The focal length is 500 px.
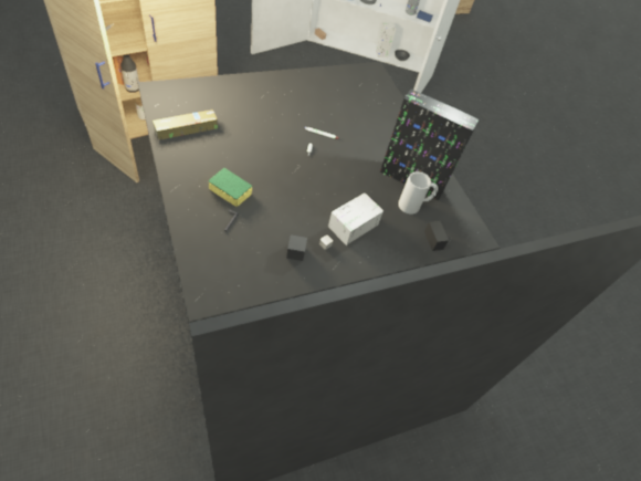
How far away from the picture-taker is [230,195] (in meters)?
1.415

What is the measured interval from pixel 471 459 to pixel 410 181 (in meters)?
1.049

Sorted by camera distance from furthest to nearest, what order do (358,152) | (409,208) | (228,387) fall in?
(358,152) → (409,208) → (228,387)

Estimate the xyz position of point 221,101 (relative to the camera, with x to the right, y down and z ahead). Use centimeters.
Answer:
(-33.5, -47.4, 169.7)

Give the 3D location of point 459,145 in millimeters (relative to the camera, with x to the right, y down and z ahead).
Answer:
(387, -266, 1379)

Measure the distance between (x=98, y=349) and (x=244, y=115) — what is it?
3.274 feet

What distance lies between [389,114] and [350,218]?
57.9 centimetres

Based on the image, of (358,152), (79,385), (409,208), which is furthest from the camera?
(79,385)

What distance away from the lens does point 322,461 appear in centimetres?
170.9

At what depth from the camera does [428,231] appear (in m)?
1.451

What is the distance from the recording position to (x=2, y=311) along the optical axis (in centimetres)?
187.3

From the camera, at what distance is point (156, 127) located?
1.525m

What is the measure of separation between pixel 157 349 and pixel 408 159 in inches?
44.98

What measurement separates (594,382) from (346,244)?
1337mm

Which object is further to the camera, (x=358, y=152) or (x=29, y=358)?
(x=29, y=358)

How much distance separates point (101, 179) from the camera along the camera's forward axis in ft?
7.527

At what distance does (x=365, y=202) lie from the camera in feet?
4.672

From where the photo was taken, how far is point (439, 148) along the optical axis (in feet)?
4.660

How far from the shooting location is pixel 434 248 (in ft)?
4.687

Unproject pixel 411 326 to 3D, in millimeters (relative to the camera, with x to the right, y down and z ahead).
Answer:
(167, 157, 909)

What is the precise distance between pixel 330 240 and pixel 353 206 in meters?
0.119

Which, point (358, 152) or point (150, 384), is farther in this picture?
point (150, 384)
